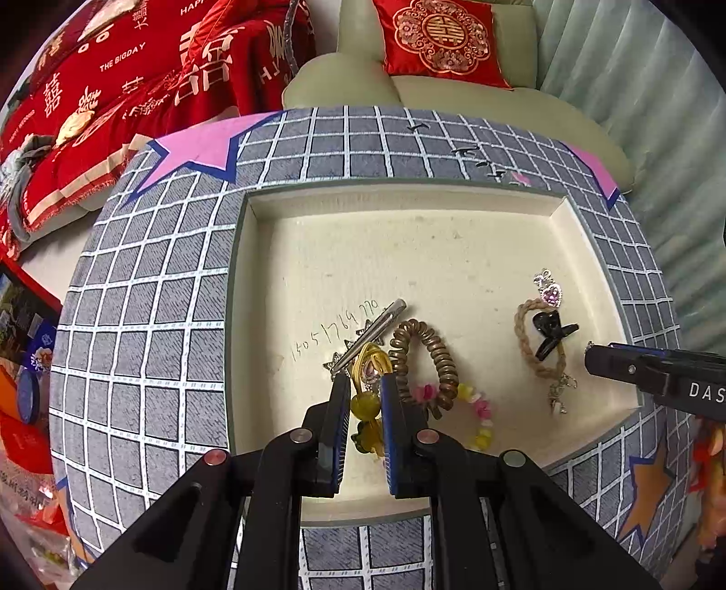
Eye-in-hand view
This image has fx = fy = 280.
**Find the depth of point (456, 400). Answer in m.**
0.160 metres.

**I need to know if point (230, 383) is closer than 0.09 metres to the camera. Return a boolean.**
False

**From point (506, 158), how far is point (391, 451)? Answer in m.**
0.334 metres.

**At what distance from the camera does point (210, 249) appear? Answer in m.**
0.196 metres.

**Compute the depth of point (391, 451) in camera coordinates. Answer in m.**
0.076 metres.

